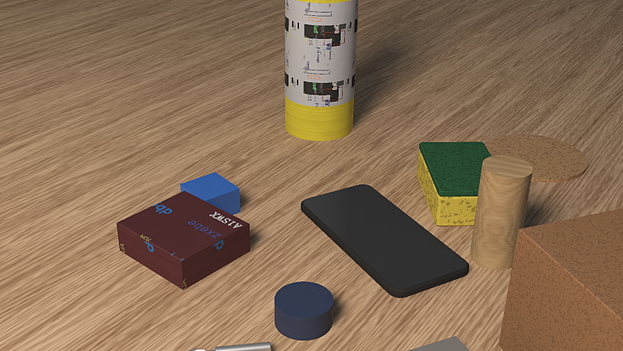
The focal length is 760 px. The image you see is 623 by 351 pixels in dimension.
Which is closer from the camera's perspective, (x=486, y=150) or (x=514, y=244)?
(x=514, y=244)

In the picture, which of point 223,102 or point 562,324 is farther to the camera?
point 223,102

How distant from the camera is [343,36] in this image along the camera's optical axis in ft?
2.519

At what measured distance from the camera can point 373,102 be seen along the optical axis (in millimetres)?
912

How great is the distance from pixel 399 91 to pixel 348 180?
0.806 feet

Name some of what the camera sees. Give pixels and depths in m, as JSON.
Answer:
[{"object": "coaster", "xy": [542, 156], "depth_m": 0.784}, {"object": "phone", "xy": [384, 240], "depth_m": 0.631}, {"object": "cylinder", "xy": [500, 210], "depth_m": 0.585}, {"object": "sponge", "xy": [451, 180], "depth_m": 0.667}]

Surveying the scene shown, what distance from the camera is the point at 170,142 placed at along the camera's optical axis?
2.647 ft

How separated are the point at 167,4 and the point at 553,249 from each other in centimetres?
95.6

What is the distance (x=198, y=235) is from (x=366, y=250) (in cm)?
13.6

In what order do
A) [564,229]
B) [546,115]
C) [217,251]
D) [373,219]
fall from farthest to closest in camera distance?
1. [546,115]
2. [373,219]
3. [217,251]
4. [564,229]

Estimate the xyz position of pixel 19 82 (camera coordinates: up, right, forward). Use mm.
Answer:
(116, -366, 950)

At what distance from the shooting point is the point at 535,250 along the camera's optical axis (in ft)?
1.542

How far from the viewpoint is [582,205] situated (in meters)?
0.704

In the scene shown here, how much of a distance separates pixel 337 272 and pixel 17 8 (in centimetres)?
88.1

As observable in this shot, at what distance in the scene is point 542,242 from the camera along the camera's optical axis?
471 mm

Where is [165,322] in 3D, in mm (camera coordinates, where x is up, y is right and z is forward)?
(-106, -106, 546)

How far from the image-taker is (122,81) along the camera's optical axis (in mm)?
958

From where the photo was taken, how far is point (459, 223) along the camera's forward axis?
665mm
